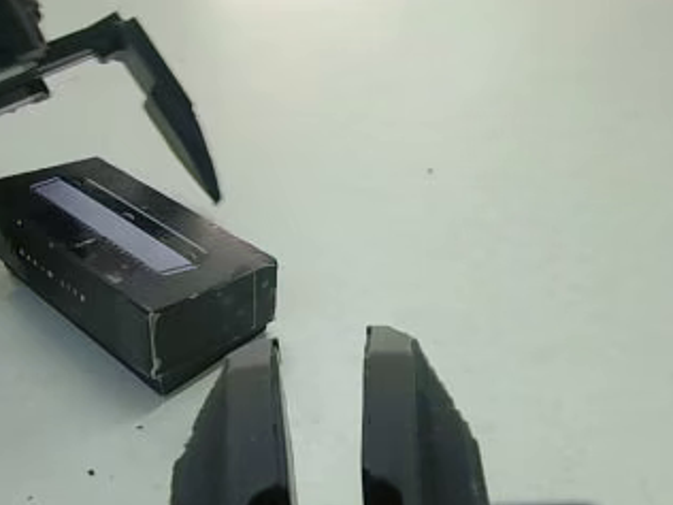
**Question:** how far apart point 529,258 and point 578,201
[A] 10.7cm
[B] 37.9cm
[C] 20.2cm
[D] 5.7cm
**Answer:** D

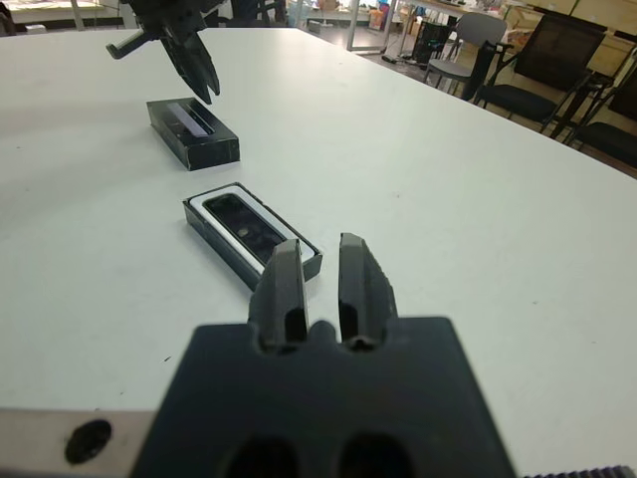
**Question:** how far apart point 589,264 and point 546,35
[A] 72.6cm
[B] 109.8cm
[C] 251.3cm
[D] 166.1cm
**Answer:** C

